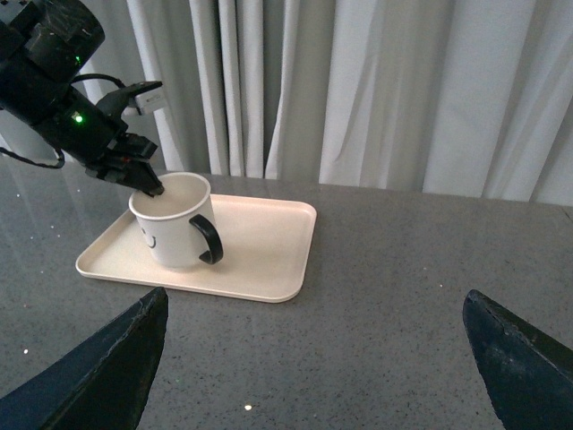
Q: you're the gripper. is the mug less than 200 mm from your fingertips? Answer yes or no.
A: no
